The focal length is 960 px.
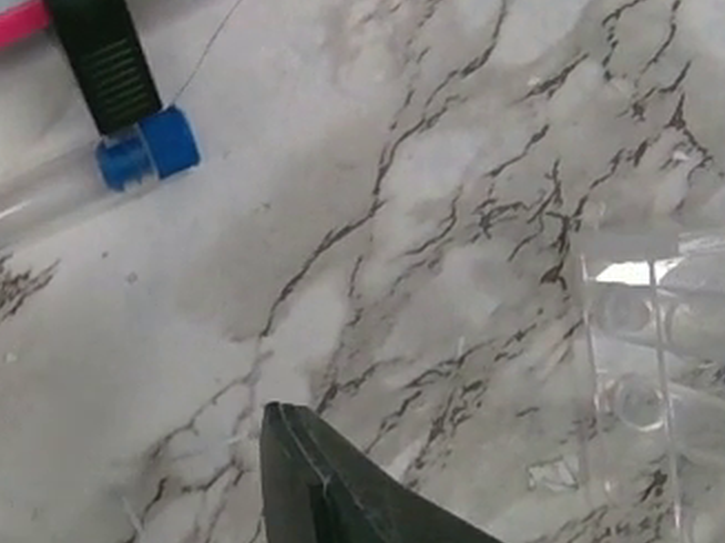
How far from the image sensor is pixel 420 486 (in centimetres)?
21.1

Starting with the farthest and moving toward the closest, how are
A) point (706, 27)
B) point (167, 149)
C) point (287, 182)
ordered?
1. point (706, 27)
2. point (287, 182)
3. point (167, 149)

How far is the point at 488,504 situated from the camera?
0.215 metres

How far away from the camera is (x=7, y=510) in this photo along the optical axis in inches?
7.44

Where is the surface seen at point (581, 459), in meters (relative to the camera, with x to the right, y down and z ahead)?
(0.045, 0.041, 0.220)

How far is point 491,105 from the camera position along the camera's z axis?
0.212 m

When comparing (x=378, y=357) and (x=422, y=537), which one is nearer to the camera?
(x=422, y=537)

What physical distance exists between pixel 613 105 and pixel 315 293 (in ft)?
0.242

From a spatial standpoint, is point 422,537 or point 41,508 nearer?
point 422,537

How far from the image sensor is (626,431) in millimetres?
222

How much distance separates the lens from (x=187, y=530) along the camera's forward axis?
19.9 cm

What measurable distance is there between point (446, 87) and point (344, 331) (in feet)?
0.180

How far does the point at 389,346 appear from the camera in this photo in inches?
8.20

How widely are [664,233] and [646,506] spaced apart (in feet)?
0.193

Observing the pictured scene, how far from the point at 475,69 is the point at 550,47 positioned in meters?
0.017

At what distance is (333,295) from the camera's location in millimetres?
205

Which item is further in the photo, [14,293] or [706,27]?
[706,27]

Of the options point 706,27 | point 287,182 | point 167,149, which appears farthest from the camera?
point 706,27

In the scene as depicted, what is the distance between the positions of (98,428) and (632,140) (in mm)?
128

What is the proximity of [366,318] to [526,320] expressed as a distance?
0.034 meters

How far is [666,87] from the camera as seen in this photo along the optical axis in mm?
221

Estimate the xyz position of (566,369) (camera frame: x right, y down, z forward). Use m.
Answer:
(0.042, 0.021, 0.218)

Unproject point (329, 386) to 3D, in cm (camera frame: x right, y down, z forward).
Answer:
(-0.8, 2.4, 20.5)
